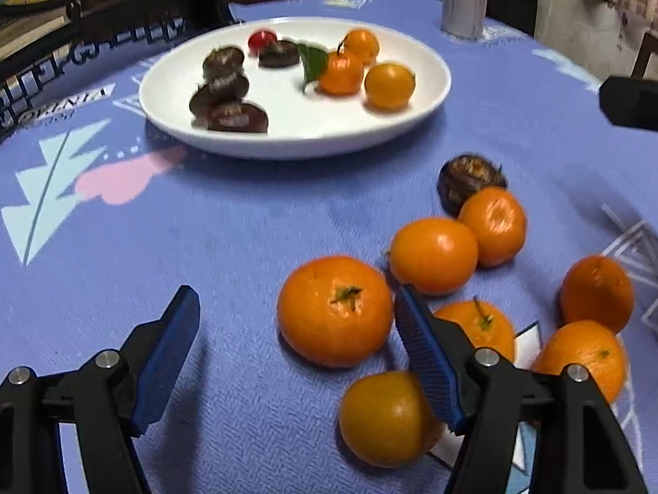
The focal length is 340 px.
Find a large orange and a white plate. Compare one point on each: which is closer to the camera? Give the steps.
Large orange: pixel (335, 310), depth ~ 11.0 cm
White plate: pixel (291, 151), depth ~ 18.5 cm
Compare the depths: 11.0 < 18.5
Answer: large orange
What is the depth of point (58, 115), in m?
0.30
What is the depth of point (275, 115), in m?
0.25
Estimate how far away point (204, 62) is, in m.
0.29
